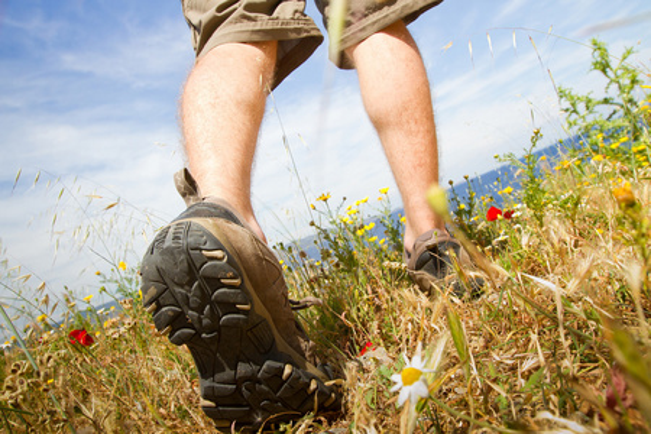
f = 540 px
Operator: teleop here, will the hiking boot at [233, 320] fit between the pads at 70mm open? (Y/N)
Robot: N
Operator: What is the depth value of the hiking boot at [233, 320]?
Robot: roughly 501mm
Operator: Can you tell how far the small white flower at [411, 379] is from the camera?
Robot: roughly 370mm
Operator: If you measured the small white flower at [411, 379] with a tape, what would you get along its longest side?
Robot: roughly 45mm
